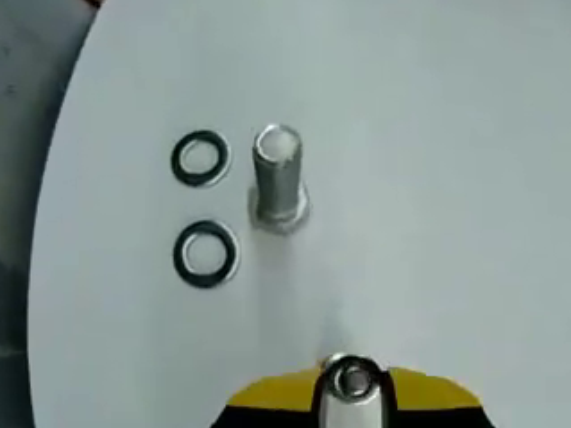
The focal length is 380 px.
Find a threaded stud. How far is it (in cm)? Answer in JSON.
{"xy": [278, 176], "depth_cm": 14.8}
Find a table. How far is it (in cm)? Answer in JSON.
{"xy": [545, 133], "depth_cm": 25.4}
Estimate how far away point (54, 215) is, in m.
0.183
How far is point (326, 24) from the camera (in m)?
0.266
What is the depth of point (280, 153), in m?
0.140
